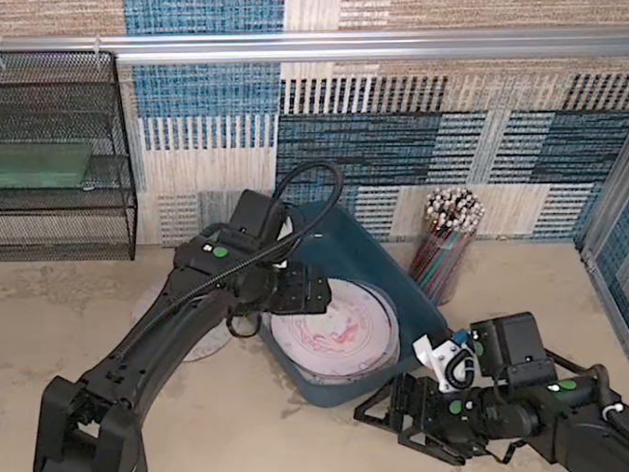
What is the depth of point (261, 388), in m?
1.06
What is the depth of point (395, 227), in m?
1.25
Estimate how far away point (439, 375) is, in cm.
80.2
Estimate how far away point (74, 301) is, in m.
1.17
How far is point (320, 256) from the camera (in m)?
1.25
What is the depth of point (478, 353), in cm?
73.6
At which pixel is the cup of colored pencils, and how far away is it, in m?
(453, 213), 1.024 m
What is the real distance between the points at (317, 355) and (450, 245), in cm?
25.7
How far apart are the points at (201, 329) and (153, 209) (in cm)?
53.2
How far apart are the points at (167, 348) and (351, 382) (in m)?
0.43
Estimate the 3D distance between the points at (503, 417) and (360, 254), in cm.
52.4
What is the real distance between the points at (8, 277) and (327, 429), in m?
0.60
